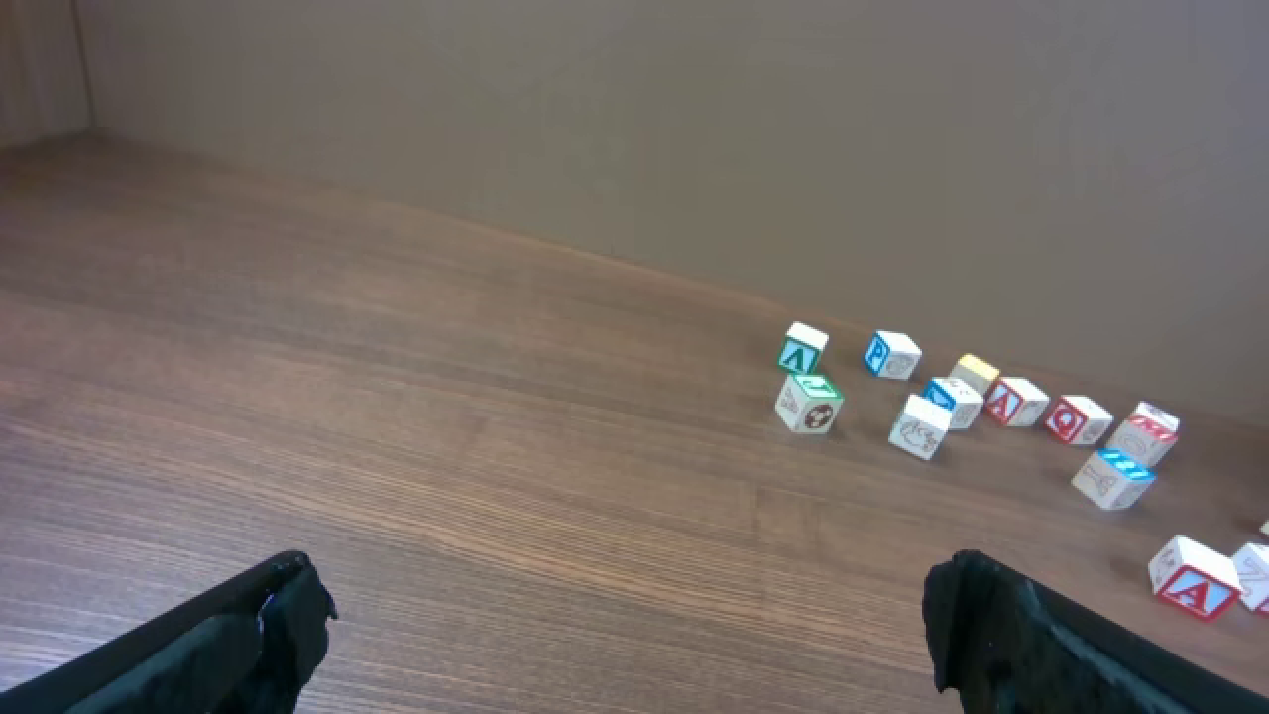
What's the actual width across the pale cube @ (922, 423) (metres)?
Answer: About 0.032 meters.
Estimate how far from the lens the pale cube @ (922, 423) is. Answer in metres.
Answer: About 0.438 meters.
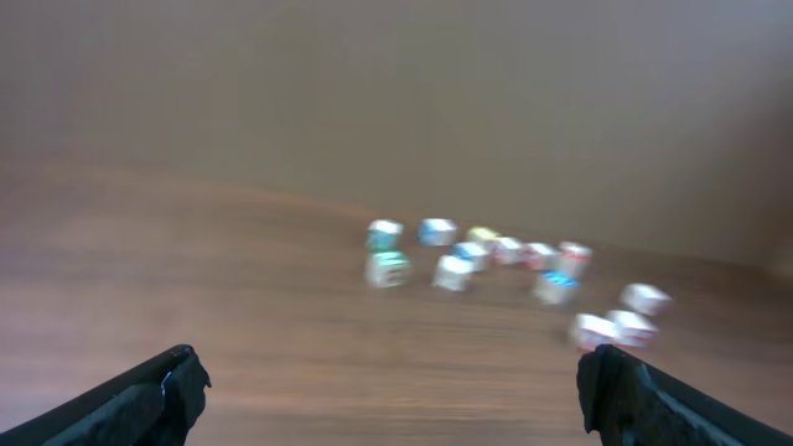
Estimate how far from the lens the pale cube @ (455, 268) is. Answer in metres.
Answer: About 0.479 meters.
